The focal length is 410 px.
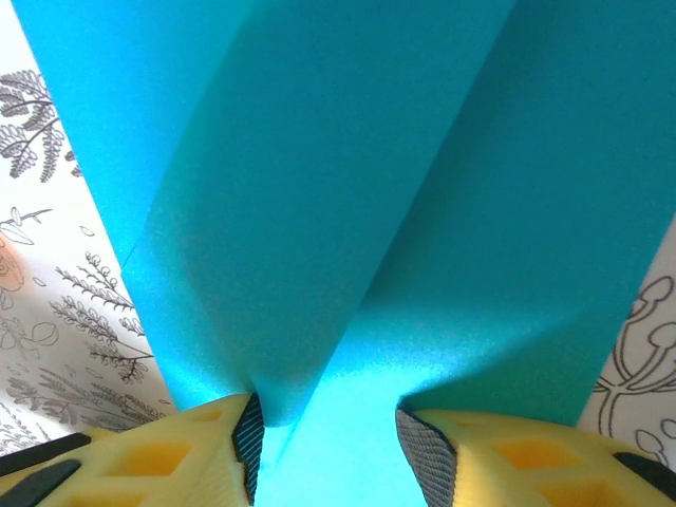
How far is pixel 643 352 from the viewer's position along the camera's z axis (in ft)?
0.20

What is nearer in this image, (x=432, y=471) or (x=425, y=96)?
(x=425, y=96)

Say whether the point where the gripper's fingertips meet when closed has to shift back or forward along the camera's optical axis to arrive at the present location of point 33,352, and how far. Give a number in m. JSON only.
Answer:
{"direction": "forward", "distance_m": 0.054}

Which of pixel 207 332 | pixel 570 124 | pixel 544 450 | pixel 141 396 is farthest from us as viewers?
pixel 141 396

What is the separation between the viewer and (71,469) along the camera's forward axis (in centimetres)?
6.2

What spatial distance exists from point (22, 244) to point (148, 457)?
7.8cm

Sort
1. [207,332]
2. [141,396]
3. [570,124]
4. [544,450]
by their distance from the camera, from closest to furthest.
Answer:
[570,124] → [544,450] → [207,332] → [141,396]

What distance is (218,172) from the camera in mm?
71

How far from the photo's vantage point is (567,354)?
2.54 inches

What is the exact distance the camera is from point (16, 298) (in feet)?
0.43

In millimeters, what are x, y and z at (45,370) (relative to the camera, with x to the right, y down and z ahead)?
(-110, 44, 152)

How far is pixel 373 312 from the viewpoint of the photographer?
2.90 inches

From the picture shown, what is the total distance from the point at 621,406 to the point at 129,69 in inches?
3.86

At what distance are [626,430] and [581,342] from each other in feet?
0.07

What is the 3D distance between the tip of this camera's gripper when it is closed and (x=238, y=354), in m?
0.03

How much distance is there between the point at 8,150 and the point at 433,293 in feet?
0.32

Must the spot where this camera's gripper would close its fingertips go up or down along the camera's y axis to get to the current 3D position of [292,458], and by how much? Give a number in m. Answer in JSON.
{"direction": "down", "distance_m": 0.020}

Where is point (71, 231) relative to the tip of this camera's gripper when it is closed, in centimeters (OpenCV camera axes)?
(-6.7, -4.1, 0.7)

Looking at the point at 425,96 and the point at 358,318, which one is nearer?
the point at 425,96

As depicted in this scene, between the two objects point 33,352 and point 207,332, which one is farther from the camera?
point 33,352

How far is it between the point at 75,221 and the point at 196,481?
0.07 m

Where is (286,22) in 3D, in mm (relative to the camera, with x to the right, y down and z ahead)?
(-7, -30, 54)

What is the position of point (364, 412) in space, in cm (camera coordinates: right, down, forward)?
(0.5, 3.4, 8.9)

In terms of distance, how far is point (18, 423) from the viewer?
0.658 ft

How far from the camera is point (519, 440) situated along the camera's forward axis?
0.230ft

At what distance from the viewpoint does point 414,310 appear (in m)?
0.07

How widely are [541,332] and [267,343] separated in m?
0.05
